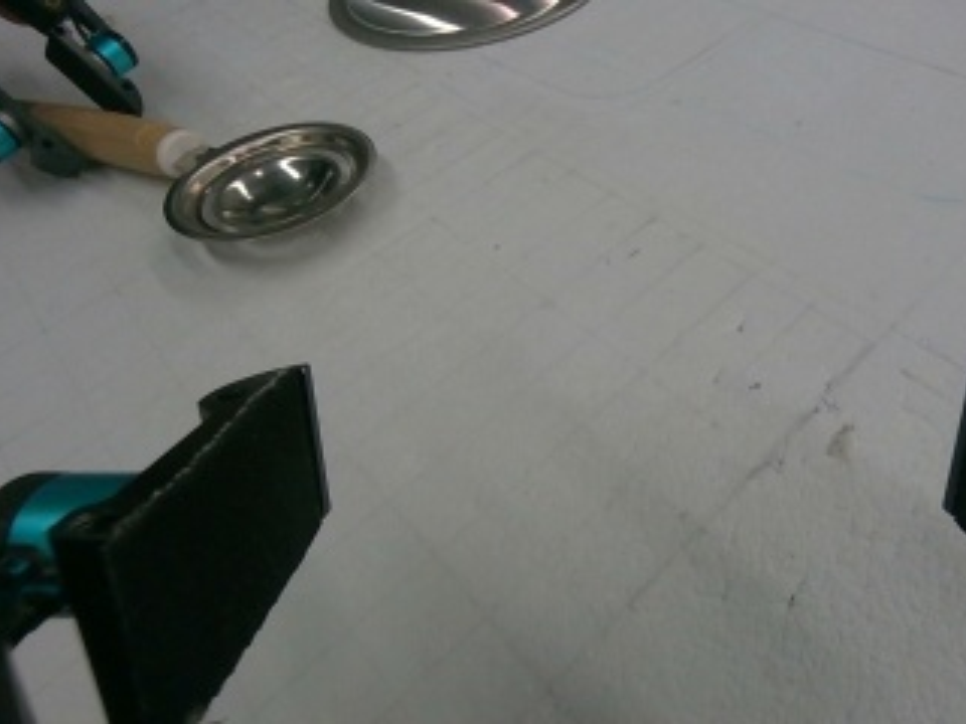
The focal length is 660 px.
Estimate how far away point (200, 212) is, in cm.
22.8
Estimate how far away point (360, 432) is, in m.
0.175
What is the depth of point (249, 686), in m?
0.138
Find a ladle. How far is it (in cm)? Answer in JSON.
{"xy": [255, 188], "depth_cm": 24.1}
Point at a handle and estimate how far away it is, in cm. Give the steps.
Position in the image: (134, 143)
Edges: (107, 163), (116, 115)
Apparent span = sqrt((116 - 107)^2 + (163 - 115)^2) = 49 px
Real span ≈ 1.9 cm
Depth = focal length * real span / apparent span = 660 * 1.9 / 49 = 25.6 cm
